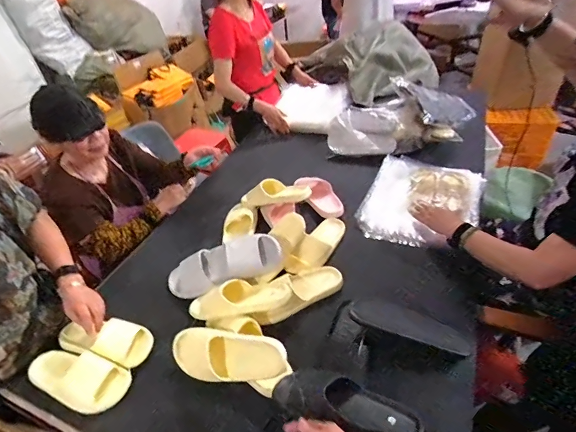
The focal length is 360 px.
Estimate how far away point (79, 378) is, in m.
0.801
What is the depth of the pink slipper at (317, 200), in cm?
126.3
